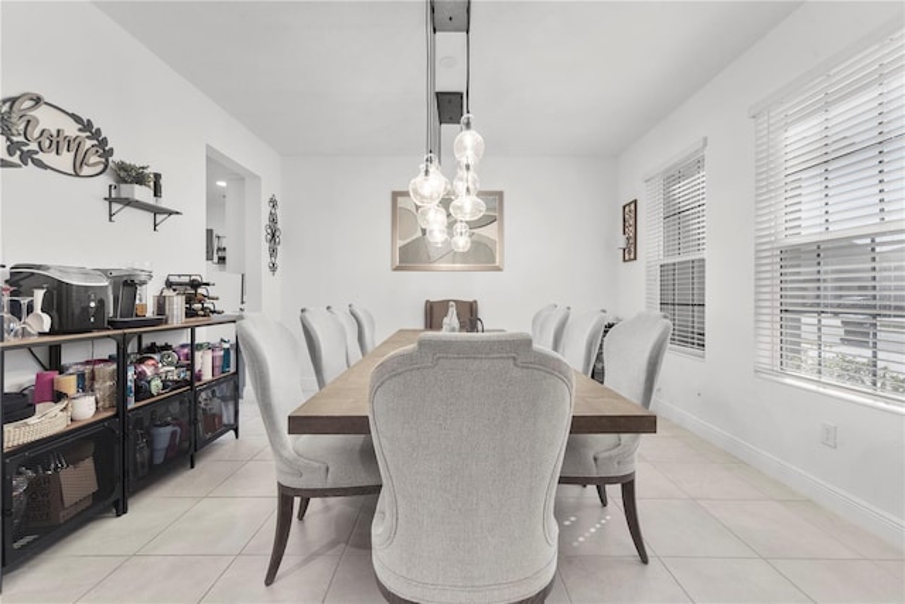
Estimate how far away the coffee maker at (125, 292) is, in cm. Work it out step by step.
Opposite edges: (98, 270), (151, 270)
Real size ≈ 28.1 cm
Size in pixels = 151 - 98 = 53 px
Focal length ≈ 410 px
Depth = focal length · real size / size in pixels = 410 · 28.1 / 53 = 217.4 cm
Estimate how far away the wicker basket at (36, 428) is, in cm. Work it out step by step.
Opposite edges: (3, 437), (69, 409)
Real size ≈ 29.0 cm
Size in pixels = √((69 - 3)² + (437 - 409)²) = 72 px
Depth = focal length · real size / size in pixels = 410 · 29.0 / 72 = 165.1 cm
